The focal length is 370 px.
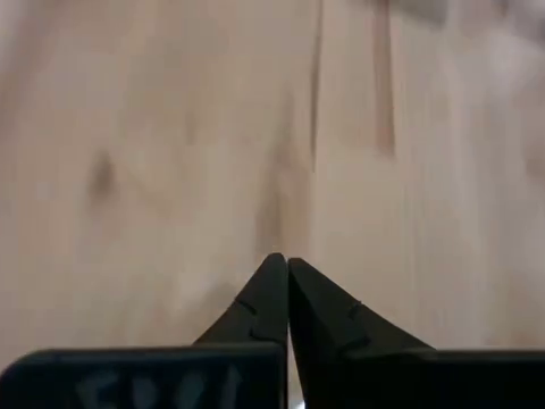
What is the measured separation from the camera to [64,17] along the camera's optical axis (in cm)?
14.9

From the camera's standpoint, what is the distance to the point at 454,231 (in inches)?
7.18

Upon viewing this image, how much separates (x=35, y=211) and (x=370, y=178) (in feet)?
0.454

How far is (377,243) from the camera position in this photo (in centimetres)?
16.4

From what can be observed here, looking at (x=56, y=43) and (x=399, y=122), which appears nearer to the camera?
(x=56, y=43)

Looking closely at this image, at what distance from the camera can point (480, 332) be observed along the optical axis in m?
0.167

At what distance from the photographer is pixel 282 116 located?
0.170 metres

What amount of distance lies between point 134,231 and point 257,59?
0.100 metres

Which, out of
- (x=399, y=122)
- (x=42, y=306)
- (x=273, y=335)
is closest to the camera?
(x=273, y=335)

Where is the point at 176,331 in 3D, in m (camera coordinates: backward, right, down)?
(-0.124, -0.033, 0.043)

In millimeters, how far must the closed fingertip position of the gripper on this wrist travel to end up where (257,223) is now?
42

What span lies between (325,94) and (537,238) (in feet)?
0.451

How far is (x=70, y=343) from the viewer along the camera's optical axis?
0.112 m

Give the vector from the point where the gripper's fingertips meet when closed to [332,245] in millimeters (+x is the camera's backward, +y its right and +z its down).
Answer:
(-47, 19, -3)

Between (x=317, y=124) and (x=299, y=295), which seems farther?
(x=317, y=124)

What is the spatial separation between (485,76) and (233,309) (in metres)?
0.236

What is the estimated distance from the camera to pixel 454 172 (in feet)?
0.644

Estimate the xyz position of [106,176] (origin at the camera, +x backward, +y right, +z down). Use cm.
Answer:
(-13.3, -6.2, -1.0)

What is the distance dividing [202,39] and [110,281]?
115mm

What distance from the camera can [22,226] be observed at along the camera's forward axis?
118 millimetres

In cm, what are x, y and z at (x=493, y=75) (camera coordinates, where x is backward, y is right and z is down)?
(-23.7, 13.9, -8.1)

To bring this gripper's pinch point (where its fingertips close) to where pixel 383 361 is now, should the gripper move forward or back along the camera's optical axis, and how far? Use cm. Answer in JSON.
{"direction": "back", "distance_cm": 6.3}

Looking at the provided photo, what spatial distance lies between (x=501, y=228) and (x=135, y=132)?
0.184m

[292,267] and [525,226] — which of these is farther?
[525,226]

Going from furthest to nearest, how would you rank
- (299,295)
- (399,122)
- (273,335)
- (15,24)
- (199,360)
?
(399,122)
(15,24)
(299,295)
(273,335)
(199,360)

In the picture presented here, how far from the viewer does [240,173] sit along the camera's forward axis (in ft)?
0.502

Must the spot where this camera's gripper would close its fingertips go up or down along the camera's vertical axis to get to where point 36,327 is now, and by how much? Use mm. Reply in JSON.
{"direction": "down", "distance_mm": 18}
